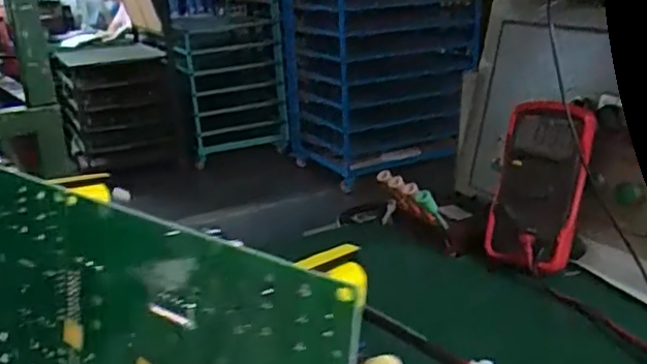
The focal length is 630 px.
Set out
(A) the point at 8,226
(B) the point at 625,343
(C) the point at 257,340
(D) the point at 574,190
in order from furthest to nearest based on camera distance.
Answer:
(D) the point at 574,190, (B) the point at 625,343, (A) the point at 8,226, (C) the point at 257,340

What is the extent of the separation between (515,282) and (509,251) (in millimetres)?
37

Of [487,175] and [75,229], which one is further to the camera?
[487,175]

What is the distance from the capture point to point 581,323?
63.1cm

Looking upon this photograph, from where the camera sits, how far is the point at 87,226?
0.217 m

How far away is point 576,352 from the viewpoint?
587 mm

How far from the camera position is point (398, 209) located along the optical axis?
2.929 feet

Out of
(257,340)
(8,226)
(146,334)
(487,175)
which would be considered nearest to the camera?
(257,340)

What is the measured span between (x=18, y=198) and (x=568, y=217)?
2.015 ft

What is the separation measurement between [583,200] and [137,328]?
647mm

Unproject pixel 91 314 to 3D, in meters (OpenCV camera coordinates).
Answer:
(-0.082, 0.047, 0.224)

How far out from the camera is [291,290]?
16.9cm

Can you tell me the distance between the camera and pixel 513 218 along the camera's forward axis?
2.456ft

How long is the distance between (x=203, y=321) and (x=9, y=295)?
11.3 centimetres

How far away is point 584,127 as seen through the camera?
0.717 m

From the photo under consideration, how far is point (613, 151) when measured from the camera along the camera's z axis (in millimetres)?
732

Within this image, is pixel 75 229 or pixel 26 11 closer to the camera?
pixel 75 229

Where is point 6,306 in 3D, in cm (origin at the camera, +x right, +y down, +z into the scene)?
(-12.9, 5.1, 25.9)

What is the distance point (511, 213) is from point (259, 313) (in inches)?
24.49

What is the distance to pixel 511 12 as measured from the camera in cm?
88.8

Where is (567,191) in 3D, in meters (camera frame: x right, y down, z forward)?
(0.274, 0.011, 0.711)

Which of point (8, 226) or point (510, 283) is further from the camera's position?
point (510, 283)
